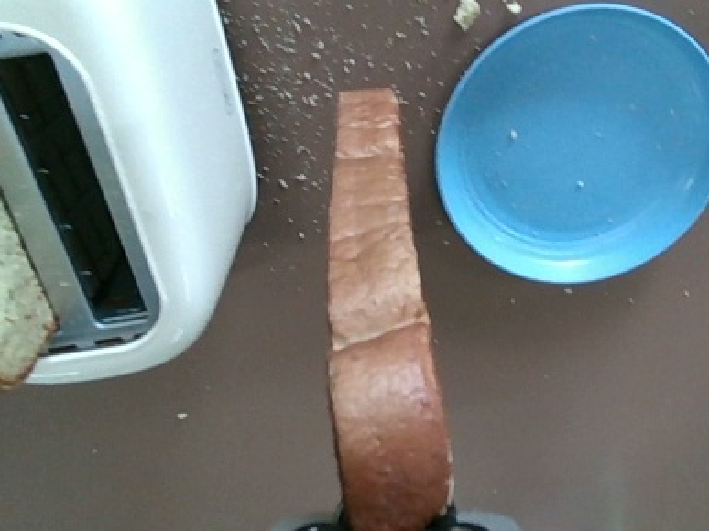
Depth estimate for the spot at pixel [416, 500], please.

11.7 centimeters

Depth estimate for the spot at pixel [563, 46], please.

42.6 centimeters

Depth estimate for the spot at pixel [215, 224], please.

36.7 centimeters

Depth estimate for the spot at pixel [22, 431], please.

59.3 centimeters

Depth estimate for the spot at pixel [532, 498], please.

64.5 centimeters

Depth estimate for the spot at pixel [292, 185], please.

48.7 centimeters

